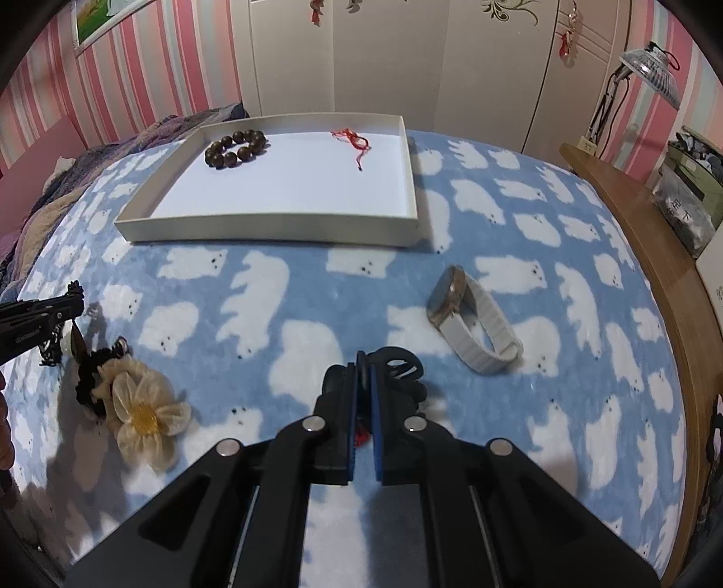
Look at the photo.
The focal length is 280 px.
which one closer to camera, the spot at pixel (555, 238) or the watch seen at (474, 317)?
The watch seen at (474, 317) is in front.

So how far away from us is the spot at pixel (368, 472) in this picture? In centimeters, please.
Approximately 14 centimeters.

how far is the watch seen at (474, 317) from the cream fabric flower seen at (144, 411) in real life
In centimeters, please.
They're about 25 centimeters apart.

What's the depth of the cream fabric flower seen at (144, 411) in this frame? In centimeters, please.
Maybe 13 centimeters.

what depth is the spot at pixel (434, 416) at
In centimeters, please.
16 centimeters or so.

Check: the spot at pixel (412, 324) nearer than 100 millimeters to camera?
No

